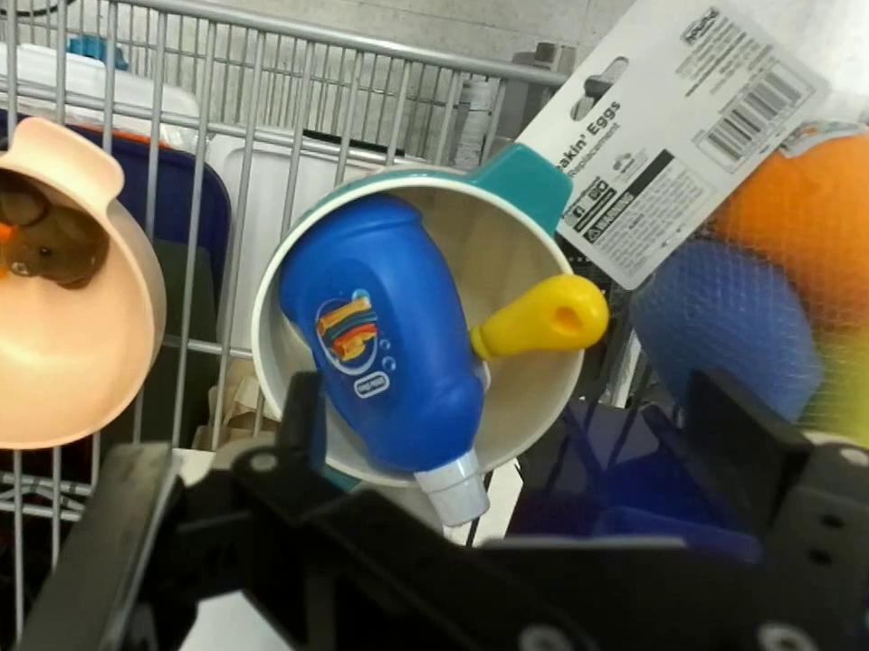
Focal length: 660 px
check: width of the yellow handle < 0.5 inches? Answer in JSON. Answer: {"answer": false}
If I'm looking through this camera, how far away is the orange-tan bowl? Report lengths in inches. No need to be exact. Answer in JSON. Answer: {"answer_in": 12}
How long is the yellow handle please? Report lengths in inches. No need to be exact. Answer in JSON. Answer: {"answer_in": 2}
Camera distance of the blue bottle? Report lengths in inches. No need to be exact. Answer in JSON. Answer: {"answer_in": 9}
